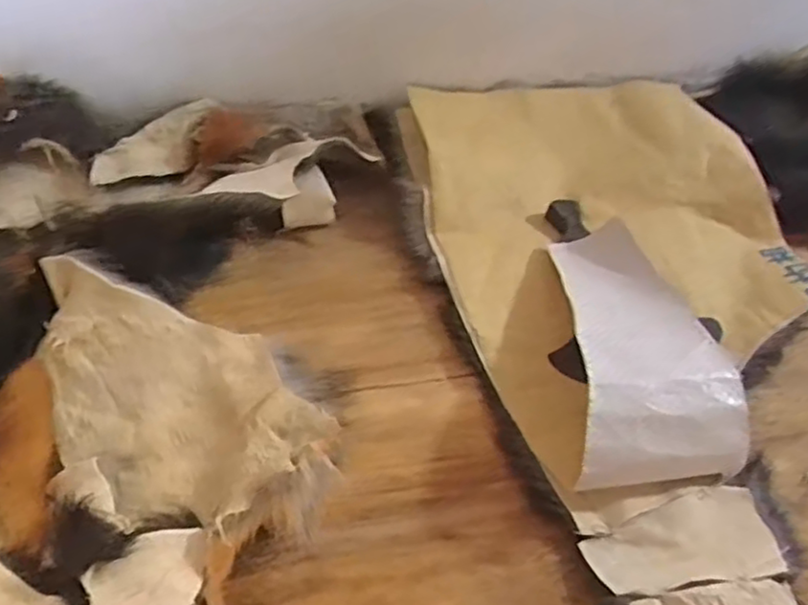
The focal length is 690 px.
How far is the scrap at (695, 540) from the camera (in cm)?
38.6
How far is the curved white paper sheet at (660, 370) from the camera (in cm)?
44.9
